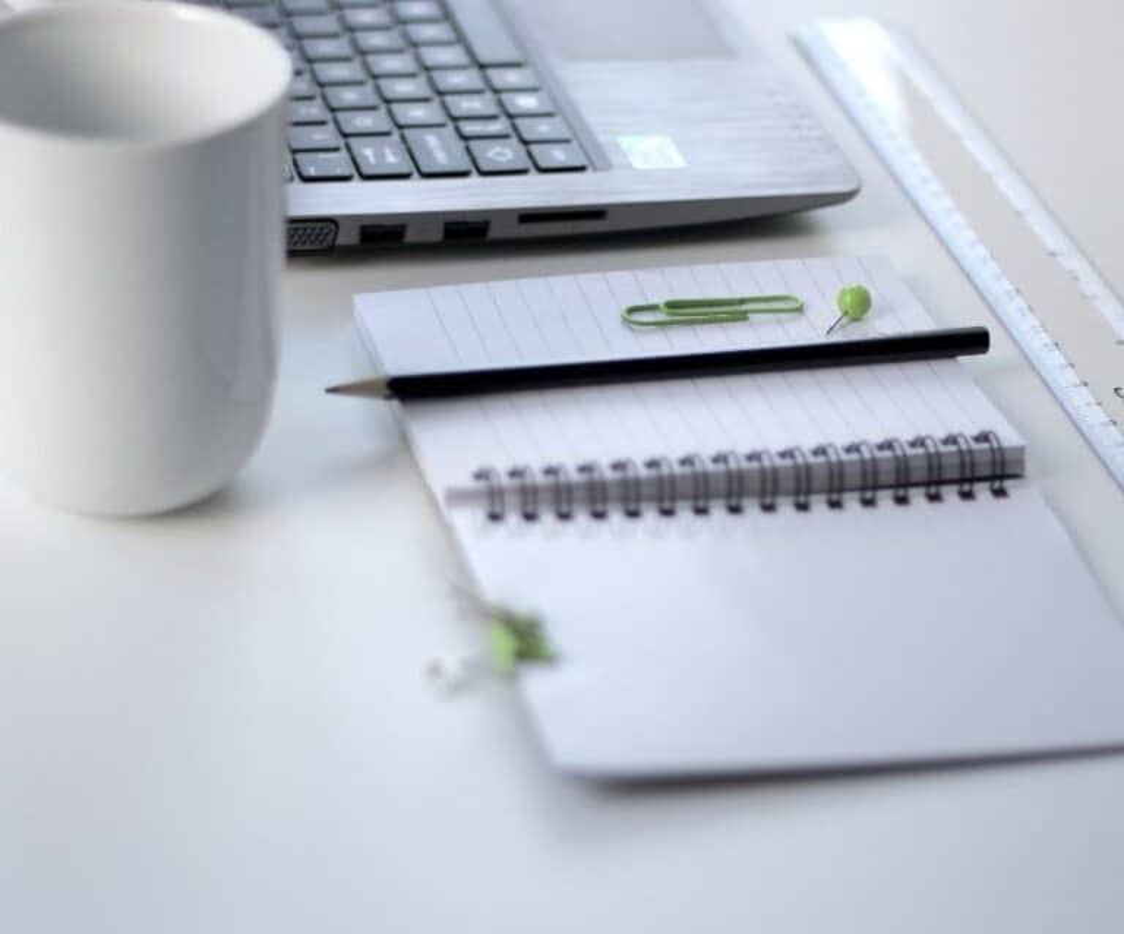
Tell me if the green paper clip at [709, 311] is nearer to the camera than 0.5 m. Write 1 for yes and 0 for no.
0

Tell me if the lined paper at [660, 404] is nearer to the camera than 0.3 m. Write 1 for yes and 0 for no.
0

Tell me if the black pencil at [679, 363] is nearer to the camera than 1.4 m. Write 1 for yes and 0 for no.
1

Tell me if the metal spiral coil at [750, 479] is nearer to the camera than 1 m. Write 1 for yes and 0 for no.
1

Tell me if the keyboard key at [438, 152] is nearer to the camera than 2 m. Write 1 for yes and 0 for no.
1

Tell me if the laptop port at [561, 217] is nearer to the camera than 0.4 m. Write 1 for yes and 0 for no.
0

